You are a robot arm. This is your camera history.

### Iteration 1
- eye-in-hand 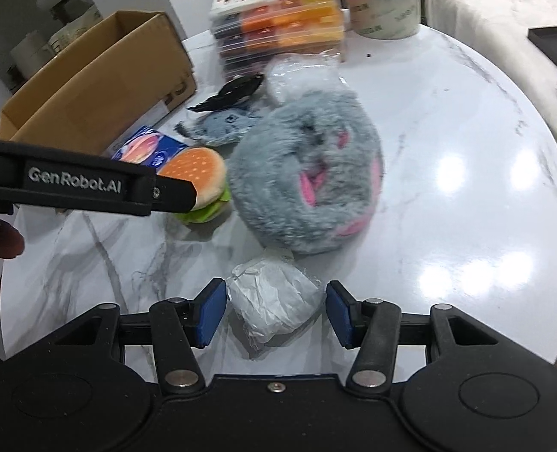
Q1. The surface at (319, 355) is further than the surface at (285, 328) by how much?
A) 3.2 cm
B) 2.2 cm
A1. B

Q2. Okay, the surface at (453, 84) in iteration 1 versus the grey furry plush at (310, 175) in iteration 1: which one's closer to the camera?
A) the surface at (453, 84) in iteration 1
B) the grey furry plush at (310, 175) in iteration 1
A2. B


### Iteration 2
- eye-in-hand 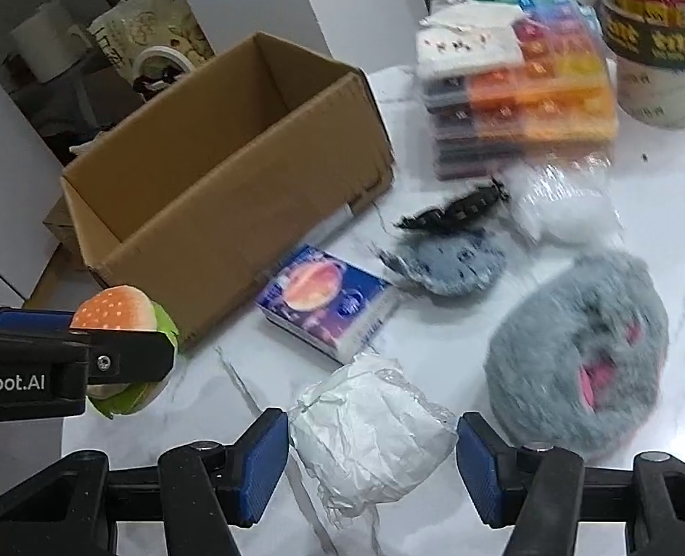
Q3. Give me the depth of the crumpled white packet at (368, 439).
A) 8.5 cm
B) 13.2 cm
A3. B

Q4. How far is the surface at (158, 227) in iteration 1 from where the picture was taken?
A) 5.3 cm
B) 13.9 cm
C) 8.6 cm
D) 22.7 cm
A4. D

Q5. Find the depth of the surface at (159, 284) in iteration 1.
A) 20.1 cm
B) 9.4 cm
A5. A

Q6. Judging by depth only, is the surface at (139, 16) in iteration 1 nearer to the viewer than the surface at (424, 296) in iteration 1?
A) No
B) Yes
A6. A

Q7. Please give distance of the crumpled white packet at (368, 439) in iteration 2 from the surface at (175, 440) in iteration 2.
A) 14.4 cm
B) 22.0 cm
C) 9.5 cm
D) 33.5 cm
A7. B

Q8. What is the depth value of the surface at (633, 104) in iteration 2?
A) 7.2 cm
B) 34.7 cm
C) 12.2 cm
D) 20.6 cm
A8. B

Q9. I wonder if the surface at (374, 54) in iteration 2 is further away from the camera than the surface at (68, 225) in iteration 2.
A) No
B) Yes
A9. A

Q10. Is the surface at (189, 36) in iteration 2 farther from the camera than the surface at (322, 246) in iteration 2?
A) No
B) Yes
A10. B

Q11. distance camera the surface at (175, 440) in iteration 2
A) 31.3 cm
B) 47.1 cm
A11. A

